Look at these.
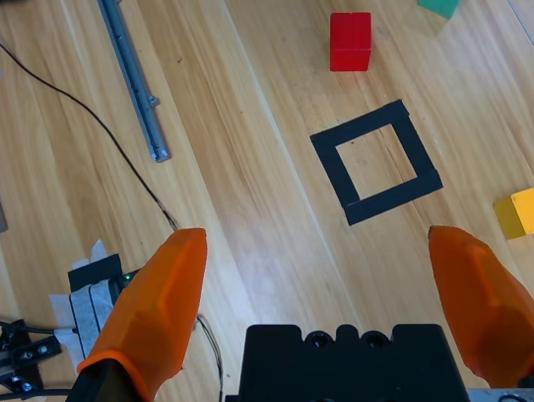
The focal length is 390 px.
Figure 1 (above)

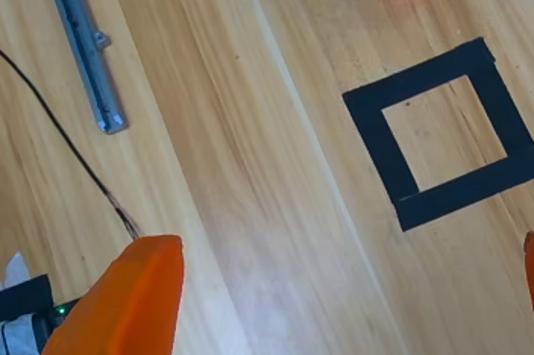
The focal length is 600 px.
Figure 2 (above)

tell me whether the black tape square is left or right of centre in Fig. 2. Right.
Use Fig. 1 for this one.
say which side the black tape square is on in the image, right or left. Right.
